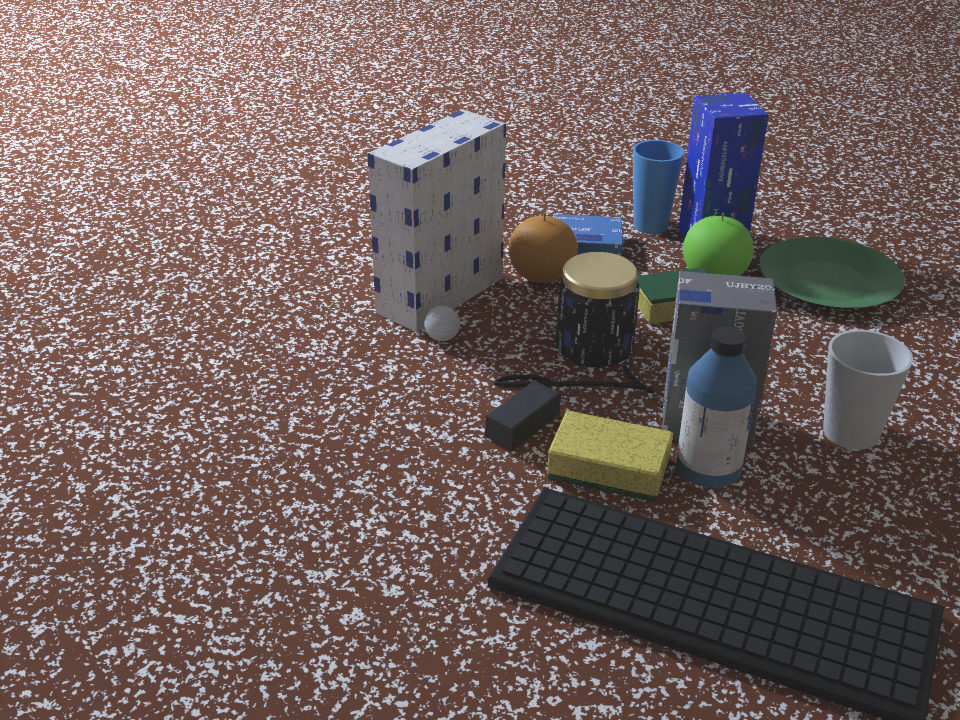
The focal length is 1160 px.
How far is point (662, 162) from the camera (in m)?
1.451
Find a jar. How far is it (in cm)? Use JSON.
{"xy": [597, 309], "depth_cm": 121.8}
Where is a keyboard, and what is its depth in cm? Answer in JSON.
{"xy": [726, 604], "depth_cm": 95.6}
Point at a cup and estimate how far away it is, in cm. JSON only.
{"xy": [860, 391], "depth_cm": 110.5}
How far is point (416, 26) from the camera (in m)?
2.192
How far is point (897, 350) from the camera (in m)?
1.136
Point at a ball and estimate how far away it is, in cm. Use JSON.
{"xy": [442, 323], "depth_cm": 128.0}
